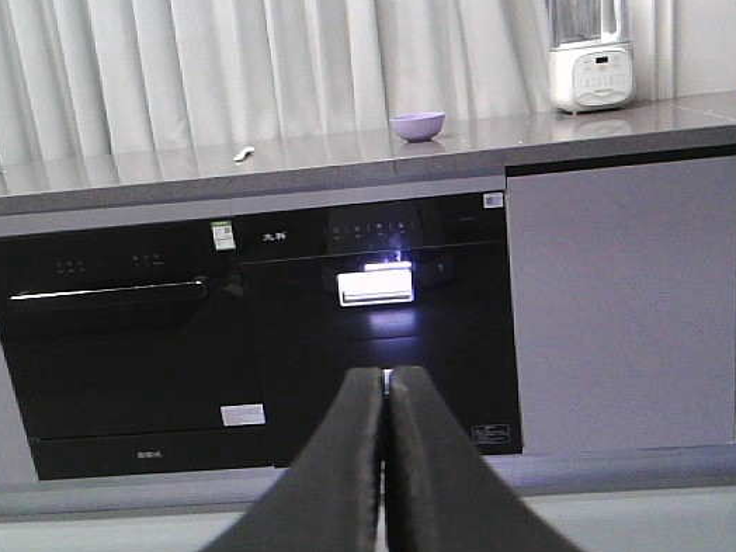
(1) What's the z-distance of the spot at x=700, y=281 from the camera? Give it in m. Answer in JSON.
Solution: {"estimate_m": 1.45}
(2) Give me the depth of the spot at x=45, y=476. Give it in m. Answer in JSON.
Solution: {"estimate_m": 1.74}
(3) Check whether the distance from the camera to the spot at x=66, y=202 is below 0.7 m. Answer in JSON.
Solution: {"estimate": false}
(4) What's the distance to the spot at x=517, y=54 from the camera position? Give it in m. Answer in JSON.
Solution: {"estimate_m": 1.93}
(5) camera to the spot at x=191, y=436 distance pls
Give it in m. Answer in JSON.
Solution: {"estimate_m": 1.66}
(6) Report the depth value at the spot at x=113, y=419. Give it in m. Answer in JSON.
Solution: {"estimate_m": 1.67}
